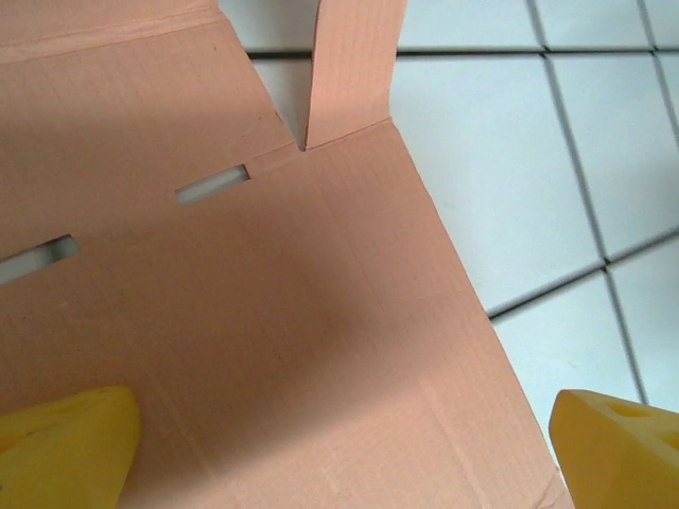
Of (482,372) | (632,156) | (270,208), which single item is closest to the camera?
(270,208)

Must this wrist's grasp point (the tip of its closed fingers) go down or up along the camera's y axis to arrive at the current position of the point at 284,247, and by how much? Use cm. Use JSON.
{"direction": "up", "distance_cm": 3.7}

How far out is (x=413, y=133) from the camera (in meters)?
0.144

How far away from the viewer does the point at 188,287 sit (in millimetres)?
104

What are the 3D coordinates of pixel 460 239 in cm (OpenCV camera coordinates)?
(4.4, -0.6, 14.8)

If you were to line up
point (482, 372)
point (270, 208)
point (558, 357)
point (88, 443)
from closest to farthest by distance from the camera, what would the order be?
point (88, 443) < point (270, 208) < point (482, 372) < point (558, 357)

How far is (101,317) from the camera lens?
95 millimetres

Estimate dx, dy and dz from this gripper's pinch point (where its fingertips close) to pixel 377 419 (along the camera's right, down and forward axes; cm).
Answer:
(1.0, 1.3, 2.8)

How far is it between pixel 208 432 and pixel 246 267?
4.1 cm

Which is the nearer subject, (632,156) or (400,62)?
(400,62)

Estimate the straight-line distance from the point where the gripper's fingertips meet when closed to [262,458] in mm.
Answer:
29

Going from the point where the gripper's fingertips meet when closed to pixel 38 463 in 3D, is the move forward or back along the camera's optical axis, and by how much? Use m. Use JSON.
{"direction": "back", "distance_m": 0.029}

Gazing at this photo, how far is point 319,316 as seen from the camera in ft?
0.386

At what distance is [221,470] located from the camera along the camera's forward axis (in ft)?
0.332

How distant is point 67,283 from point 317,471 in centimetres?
7.7

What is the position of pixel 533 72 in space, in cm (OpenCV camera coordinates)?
(8.4, -7.9, 17.9)

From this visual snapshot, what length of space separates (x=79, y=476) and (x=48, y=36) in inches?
3.79

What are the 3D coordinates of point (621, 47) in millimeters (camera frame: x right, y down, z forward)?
(147, -109, 215)

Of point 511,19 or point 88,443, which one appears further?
point 511,19

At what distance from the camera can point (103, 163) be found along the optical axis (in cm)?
9.9

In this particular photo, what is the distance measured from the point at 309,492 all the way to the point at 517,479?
79 millimetres

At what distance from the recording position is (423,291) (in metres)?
0.135

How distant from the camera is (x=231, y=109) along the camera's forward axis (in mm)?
115

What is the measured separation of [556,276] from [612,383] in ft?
0.181

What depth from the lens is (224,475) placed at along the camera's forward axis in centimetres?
10.1

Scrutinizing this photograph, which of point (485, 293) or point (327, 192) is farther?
point (485, 293)
